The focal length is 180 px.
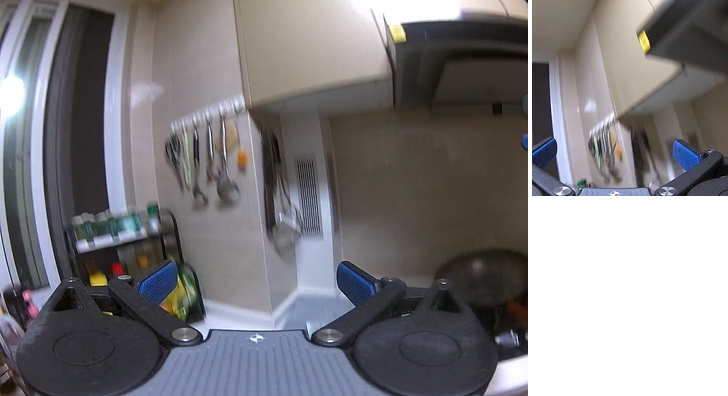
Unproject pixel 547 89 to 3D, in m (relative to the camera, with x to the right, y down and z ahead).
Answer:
(-0.627, -0.064, 1.254)

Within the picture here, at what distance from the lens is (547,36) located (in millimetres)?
1226

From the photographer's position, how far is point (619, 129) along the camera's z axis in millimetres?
799

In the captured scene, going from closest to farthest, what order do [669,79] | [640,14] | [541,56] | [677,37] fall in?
[677,37]
[669,79]
[640,14]
[541,56]

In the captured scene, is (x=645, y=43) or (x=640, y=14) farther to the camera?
(x=640, y=14)

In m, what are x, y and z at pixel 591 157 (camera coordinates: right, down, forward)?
(-0.238, 0.378, 1.063)

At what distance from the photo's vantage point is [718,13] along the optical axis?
0.348 meters

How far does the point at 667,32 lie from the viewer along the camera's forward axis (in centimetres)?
35.4

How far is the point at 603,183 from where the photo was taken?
0.919 meters

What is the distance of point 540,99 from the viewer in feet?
3.926

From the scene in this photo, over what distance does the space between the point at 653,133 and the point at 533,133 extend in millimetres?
801

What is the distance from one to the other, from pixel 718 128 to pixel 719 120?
0.040 metres

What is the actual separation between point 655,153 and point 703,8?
69.0 cm

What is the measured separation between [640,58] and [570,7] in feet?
2.445

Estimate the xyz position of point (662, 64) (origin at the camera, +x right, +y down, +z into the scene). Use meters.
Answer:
(0.109, -0.109, 0.575)

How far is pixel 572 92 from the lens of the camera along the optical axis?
1287mm

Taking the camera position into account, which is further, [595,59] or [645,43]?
[595,59]

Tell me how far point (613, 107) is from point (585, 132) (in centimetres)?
43.0

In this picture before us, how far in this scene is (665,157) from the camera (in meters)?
0.848

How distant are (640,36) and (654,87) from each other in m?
0.228

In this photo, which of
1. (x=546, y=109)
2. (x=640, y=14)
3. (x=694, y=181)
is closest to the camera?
(x=694, y=181)

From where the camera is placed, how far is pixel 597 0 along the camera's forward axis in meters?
1.039

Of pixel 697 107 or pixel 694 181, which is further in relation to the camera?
pixel 697 107
